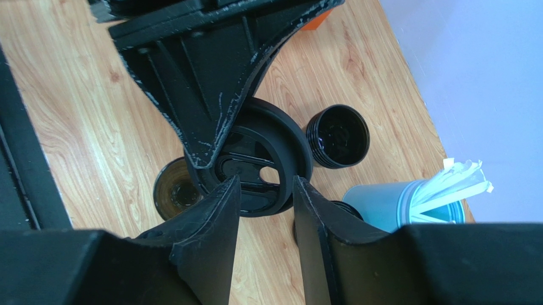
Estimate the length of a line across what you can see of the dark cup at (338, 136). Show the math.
Physical span: about 9.0 cm
Opposite edges: (329, 107), (348, 166)
Span in pixels = sqrt((348 - 329)^2 + (166 - 107)^2) = 62 px
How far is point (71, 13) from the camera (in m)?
0.40
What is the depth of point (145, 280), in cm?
4.6
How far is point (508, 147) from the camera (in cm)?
51.1
